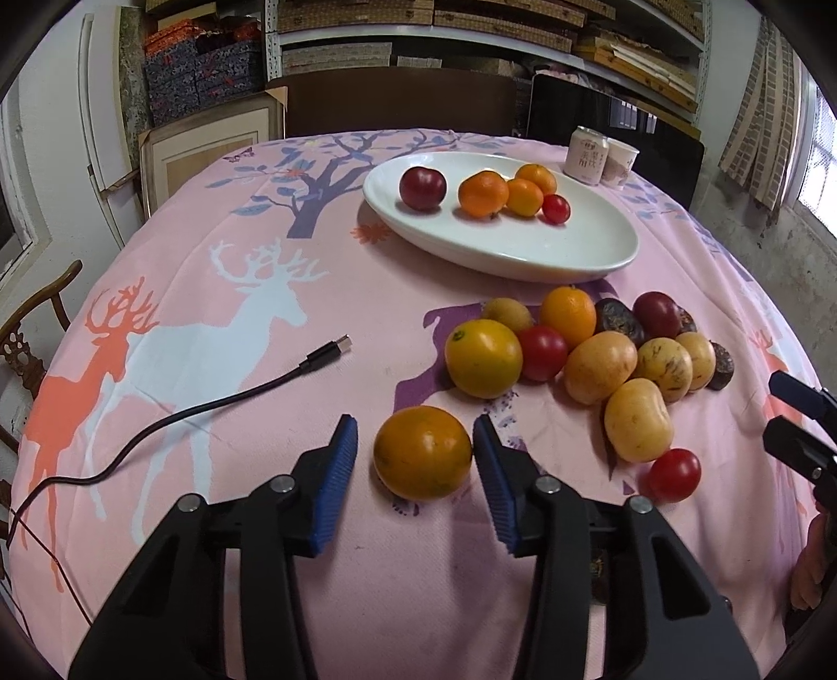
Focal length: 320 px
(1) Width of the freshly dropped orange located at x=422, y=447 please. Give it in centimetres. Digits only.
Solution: 3.6
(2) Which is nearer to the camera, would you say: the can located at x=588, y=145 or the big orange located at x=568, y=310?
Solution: big orange
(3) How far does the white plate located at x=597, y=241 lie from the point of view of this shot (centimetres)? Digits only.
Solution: 25.8
